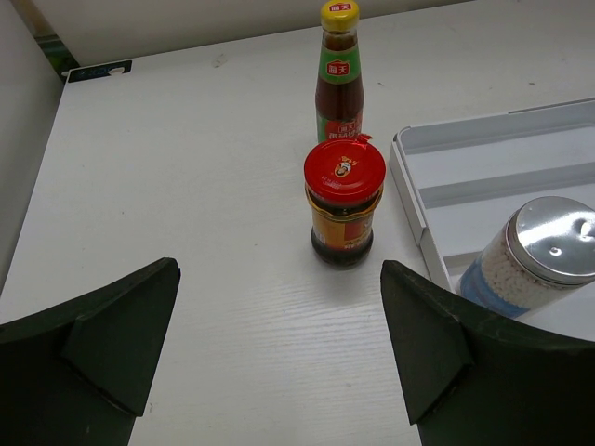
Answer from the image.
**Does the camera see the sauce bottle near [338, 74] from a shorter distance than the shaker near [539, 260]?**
No

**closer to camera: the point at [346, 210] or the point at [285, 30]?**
The point at [346, 210]

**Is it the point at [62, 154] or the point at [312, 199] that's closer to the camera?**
The point at [312, 199]

